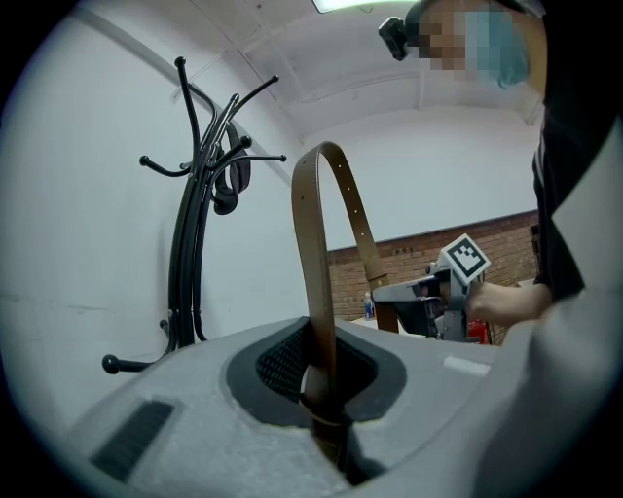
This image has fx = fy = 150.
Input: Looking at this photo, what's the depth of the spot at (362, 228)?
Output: 24.9 centimeters
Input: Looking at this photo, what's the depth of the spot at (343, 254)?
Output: 151.1 centimeters
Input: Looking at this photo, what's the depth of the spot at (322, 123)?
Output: 172.5 centimeters
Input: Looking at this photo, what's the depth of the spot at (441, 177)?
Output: 115.3 centimeters
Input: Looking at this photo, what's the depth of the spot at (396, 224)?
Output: 126.3 centimeters
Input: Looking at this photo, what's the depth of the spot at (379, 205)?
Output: 134.7 centimeters
